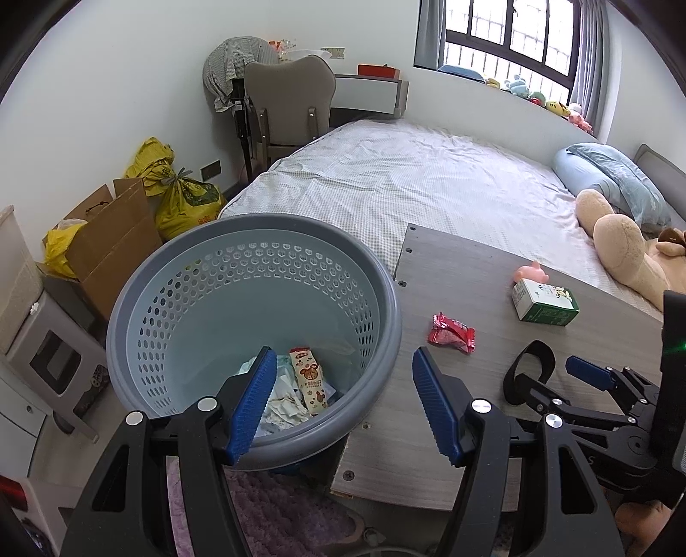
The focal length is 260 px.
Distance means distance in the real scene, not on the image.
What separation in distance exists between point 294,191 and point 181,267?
368 mm

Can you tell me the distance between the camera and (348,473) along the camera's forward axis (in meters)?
0.14

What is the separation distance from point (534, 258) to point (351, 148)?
678 millimetres

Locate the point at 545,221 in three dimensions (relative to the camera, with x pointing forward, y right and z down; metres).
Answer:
(0.613, 0.616, -0.219)

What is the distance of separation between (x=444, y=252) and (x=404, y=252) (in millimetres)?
53

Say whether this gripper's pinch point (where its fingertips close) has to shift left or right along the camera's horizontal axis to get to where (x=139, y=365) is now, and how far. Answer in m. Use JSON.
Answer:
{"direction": "left", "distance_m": 0.184}

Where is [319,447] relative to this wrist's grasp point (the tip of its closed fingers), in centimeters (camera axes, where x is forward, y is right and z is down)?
(0.7, -1.5, 5.7)

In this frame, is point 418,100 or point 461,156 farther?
point 418,100

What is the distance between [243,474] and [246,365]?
0.18 meters

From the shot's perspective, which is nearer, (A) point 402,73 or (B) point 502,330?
(B) point 502,330

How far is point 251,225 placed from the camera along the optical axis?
0.29m

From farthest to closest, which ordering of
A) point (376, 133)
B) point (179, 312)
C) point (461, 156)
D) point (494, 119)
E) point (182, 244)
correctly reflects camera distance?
point (494, 119) → point (376, 133) → point (461, 156) → point (179, 312) → point (182, 244)

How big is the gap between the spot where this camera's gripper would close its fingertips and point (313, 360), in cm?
27.5

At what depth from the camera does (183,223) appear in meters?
1.03

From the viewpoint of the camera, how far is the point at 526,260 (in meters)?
0.30

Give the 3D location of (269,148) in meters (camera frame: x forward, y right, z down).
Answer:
(1.213, -0.400, -0.767)

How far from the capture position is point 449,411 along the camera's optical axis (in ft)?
0.24

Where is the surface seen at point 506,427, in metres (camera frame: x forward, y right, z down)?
(0.062, 0.049, 0.041)

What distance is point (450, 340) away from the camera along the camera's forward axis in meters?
0.21

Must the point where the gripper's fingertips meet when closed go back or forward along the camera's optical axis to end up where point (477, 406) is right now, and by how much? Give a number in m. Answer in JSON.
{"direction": "back", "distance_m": 0.059}

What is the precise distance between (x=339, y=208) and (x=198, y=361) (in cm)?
38.8

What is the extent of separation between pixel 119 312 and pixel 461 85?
6.190 ft

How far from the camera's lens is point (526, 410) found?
0.17m

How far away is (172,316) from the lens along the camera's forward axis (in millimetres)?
266

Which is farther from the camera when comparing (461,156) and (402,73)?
(402,73)

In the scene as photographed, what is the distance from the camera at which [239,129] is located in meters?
1.17

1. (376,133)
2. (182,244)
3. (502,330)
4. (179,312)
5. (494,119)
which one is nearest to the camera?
(502,330)
